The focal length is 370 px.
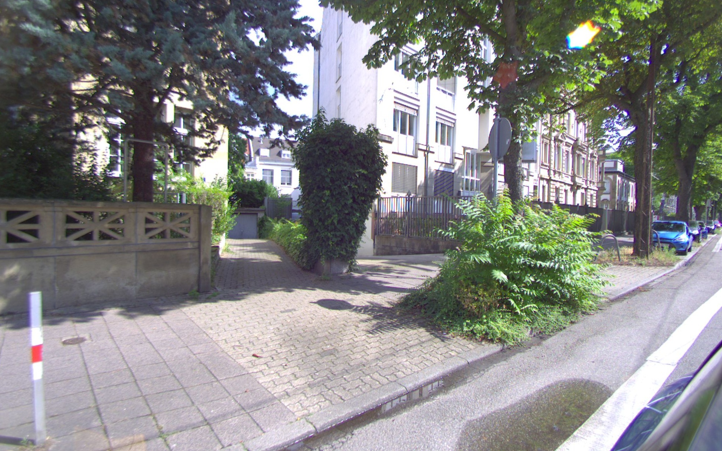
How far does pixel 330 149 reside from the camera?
748cm

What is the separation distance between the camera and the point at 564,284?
610 cm

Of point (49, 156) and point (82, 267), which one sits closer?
point (82, 267)

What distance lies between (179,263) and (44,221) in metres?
1.77

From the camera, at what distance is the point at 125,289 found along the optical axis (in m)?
5.37

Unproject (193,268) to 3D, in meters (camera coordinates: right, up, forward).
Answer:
(-2.72, -0.66, 6.04)

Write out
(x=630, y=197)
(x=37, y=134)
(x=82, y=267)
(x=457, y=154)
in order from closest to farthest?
(x=82, y=267)
(x=37, y=134)
(x=457, y=154)
(x=630, y=197)

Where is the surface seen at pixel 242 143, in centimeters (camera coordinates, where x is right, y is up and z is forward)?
(-1009, 676, 3184)

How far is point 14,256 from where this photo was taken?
14.9ft

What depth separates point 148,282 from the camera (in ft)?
18.4

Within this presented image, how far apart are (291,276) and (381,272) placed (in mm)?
2042

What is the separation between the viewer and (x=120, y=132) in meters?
6.62

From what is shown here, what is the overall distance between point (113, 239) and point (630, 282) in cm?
1065

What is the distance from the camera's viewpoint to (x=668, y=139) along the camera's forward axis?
892 inches

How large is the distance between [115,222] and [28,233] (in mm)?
955

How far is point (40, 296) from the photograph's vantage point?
15.4 feet

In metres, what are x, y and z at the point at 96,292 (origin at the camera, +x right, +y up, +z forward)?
(-3.64, -0.89, 5.11)

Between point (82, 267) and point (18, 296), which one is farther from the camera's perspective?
point (82, 267)

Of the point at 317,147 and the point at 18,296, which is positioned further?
the point at 317,147

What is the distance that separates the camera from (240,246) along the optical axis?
13.5 meters

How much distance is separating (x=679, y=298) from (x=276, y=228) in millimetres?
14149

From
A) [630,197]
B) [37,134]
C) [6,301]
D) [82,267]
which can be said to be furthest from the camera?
[630,197]

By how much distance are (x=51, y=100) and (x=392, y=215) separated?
13.3 m
